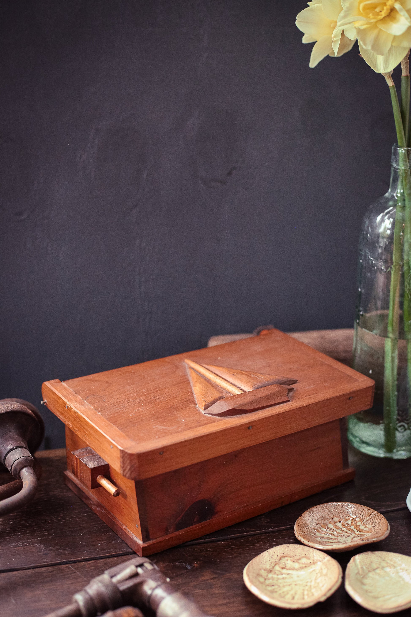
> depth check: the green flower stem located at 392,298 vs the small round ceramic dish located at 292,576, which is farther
green flower stem
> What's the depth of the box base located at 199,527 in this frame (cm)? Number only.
69.4
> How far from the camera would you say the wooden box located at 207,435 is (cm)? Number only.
67.0
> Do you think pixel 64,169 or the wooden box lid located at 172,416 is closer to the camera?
wooden box lid located at 172,416
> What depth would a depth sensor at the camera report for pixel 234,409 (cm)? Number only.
69.3
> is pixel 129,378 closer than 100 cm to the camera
Yep
